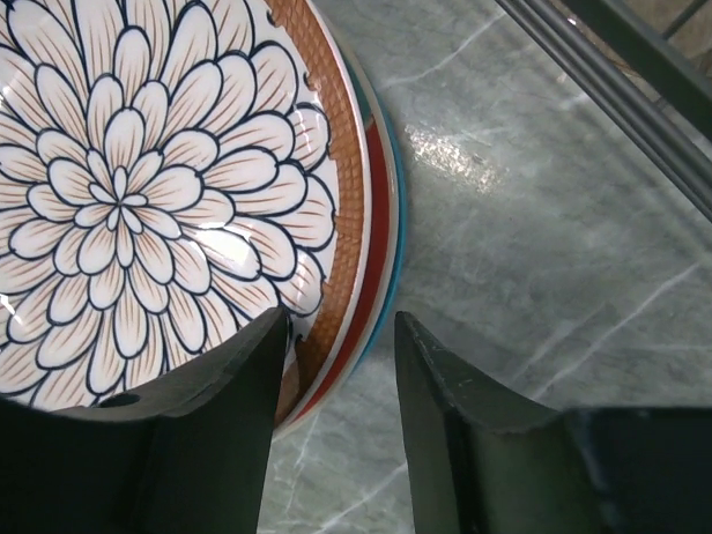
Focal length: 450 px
Say which is more distant from the camera: the surface at (581, 237) or the surface at (188, 14). Tell me briefly.
Answer: The surface at (581, 237), it's more distant.
For this image, determine the depth of the surface at (157, 415). Tell me briefly.
Answer: About 2.4 inches.
Not the pixel distance, the real one: how far is the surface at (581, 237) from the surface at (102, 158)? Tell me briefly.
Answer: 7.4 inches or so.
Estimate the distance from the camera to the surface at (102, 158). Tell me briefly.
Answer: It's roughly 6.8 inches from the lens.
Check whether the surface at (520, 120) lies at a greater depth than the surface at (339, 104). (yes/no)
Answer: Yes.
How far away does the surface at (643, 231) sit from the point where this was shot? Tell me briefly.
Answer: Estimated at 6.8 inches.
